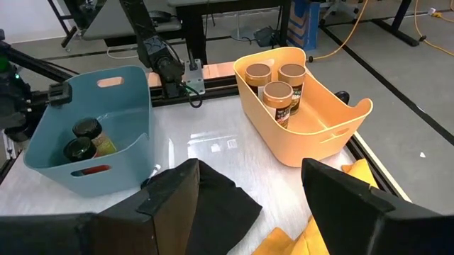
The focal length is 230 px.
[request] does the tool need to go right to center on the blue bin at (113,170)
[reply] No.
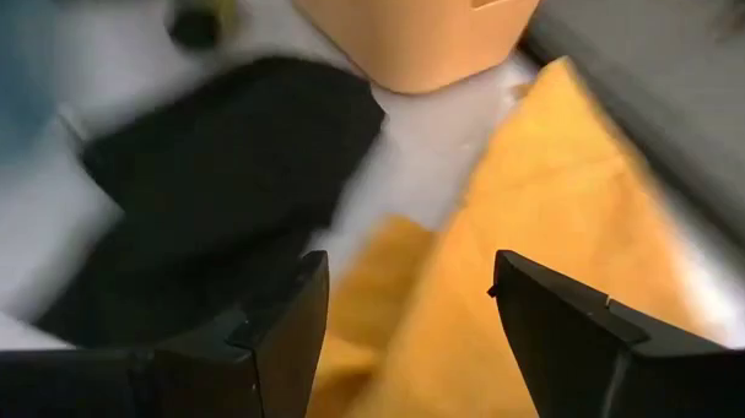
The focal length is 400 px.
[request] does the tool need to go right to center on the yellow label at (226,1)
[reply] No.
